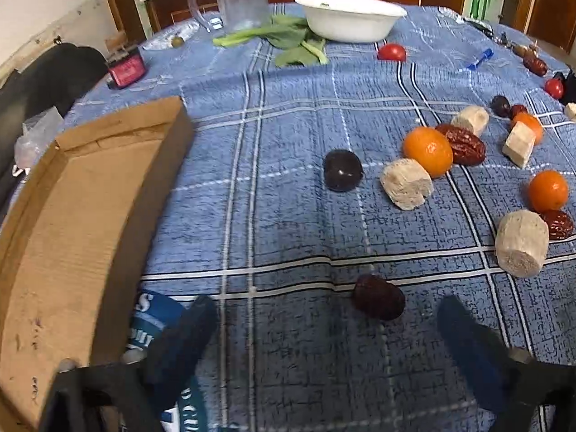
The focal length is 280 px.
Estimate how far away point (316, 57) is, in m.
0.28
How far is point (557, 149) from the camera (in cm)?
20.5
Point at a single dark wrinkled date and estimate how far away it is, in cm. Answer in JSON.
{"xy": [378, 297], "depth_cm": 12.6}
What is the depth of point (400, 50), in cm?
26.7
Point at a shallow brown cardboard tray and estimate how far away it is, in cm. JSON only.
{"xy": [101, 201], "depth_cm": 17.9}
